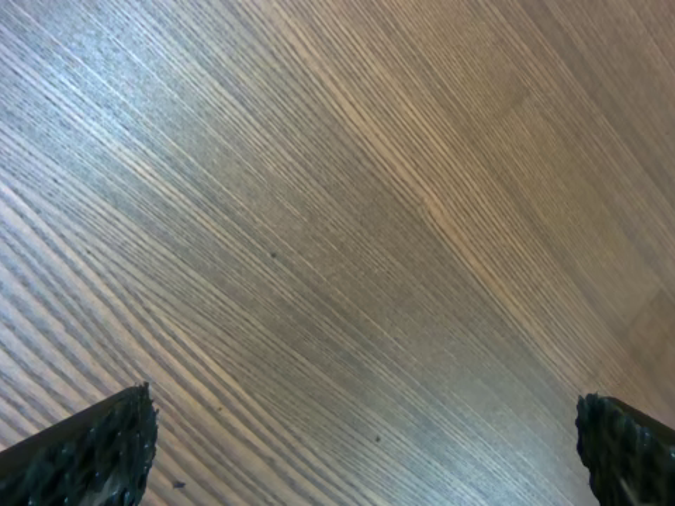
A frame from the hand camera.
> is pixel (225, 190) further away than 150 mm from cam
yes
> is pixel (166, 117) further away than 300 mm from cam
no
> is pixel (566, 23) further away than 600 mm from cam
no
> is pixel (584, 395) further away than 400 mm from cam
no
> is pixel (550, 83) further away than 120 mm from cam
yes
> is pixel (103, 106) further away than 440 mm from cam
no
